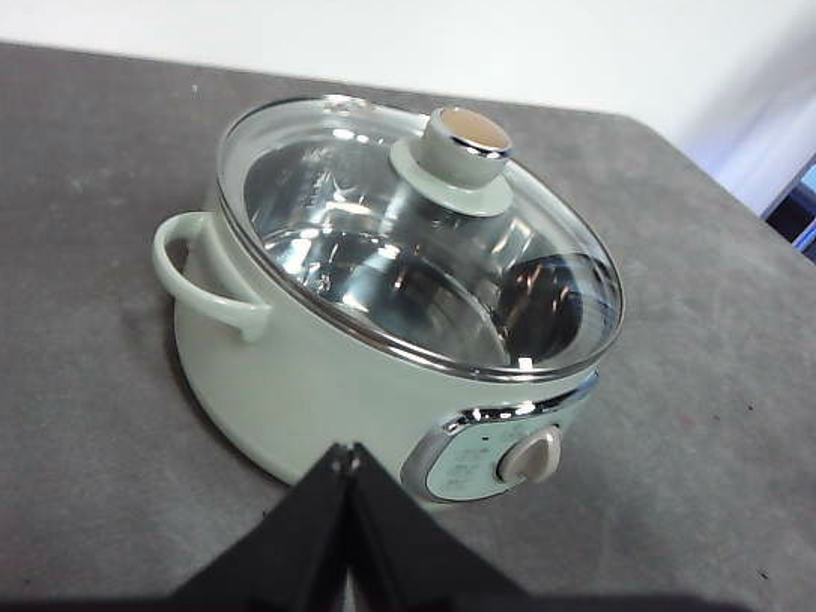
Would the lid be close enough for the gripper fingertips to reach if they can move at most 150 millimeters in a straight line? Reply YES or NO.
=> NO
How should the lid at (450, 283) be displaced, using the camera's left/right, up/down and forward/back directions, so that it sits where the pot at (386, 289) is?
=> 43 millimeters left; 4 millimeters down; 8 millimeters forward
